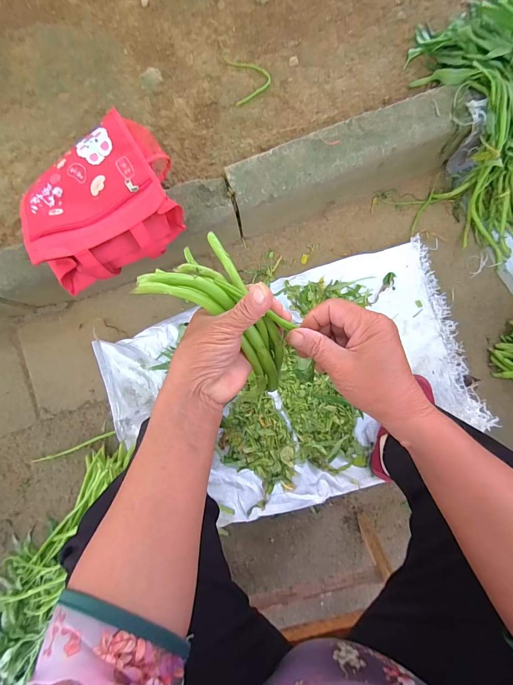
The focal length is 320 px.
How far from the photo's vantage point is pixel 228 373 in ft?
0.874

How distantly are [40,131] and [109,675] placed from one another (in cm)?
86.8

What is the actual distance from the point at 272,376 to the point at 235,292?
0.097 metres

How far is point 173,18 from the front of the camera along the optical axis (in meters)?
0.671

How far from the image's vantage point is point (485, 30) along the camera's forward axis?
563 millimetres

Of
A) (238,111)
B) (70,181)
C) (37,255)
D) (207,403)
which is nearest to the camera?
(207,403)

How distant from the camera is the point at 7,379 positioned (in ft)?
2.369

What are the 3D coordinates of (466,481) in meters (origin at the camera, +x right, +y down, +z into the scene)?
(0.150, 0.099, 0.227)

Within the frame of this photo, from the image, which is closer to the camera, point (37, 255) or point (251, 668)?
point (251, 668)

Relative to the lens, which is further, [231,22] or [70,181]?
[231,22]

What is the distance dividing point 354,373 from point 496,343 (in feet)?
2.111

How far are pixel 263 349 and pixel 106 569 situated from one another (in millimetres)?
197

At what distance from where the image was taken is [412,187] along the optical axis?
28.88 inches

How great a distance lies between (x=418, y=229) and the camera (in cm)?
73.0

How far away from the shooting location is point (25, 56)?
26.48 inches

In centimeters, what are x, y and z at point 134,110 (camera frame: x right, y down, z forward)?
(-25.1, -47.9, 65.5)

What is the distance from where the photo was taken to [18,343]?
2.413 feet

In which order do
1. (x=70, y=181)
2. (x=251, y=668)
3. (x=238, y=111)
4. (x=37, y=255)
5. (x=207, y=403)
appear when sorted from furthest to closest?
(x=238, y=111) → (x=70, y=181) → (x=37, y=255) → (x=251, y=668) → (x=207, y=403)

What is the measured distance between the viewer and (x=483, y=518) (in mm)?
226

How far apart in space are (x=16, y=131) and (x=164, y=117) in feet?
1.018

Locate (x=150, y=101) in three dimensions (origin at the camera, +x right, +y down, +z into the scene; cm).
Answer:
(-22.0, -50.1, 65.9)

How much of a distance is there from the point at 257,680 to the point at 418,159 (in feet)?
2.905
